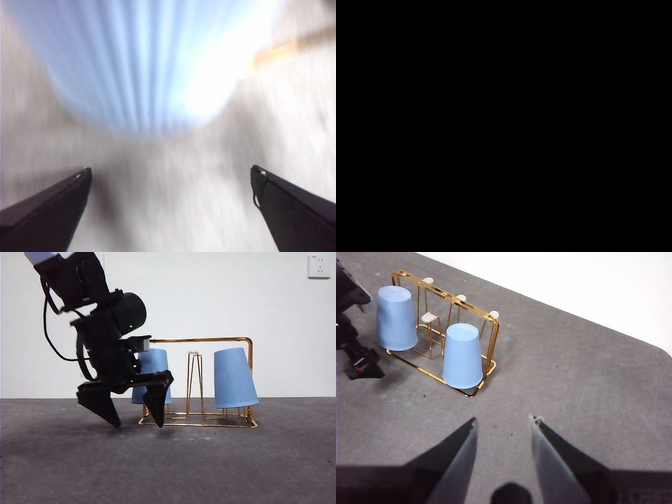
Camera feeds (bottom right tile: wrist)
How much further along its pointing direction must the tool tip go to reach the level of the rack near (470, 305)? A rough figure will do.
Approx. 32 cm.
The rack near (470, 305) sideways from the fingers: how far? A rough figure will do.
Probably 7 cm left.
